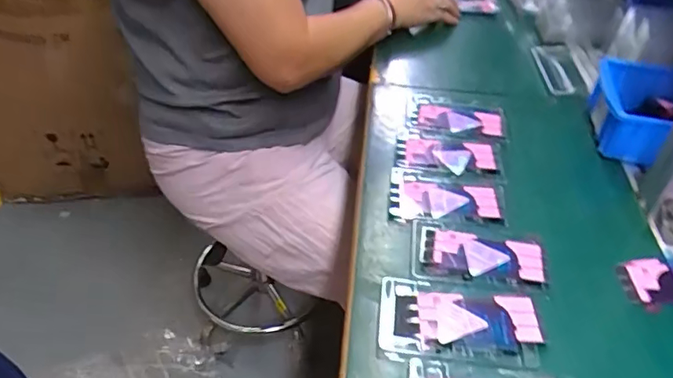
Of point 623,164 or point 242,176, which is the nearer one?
point 623,164

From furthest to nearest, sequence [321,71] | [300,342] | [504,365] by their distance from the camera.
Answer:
[300,342] → [321,71] → [504,365]

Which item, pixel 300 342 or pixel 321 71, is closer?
pixel 321 71

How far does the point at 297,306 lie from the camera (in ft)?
3.875

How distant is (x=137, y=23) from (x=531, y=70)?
54.8cm

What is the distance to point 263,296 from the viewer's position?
4.040 ft

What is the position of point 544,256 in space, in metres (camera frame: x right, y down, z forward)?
(0.195, 0.063, 0.501)

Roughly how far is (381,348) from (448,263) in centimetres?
11.4

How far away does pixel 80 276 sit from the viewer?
1602mm

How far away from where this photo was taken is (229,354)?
119.7 centimetres

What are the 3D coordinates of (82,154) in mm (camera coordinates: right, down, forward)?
(-674, -91, 1422)

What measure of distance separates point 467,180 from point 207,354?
81.9 centimetres

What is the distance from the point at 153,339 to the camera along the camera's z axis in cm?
116.0

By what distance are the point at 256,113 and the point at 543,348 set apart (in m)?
0.501

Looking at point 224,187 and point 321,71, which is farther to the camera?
point 224,187

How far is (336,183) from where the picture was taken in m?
0.803

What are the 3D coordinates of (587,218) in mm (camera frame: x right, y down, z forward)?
(260, 30, 553)

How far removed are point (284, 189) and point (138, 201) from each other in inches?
34.74

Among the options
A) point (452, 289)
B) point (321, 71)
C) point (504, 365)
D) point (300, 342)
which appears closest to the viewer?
point (504, 365)

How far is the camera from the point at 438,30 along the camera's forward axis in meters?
0.884

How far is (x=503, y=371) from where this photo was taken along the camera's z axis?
0.421 meters

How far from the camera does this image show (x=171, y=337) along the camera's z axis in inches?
46.46

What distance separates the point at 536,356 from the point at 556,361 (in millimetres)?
16
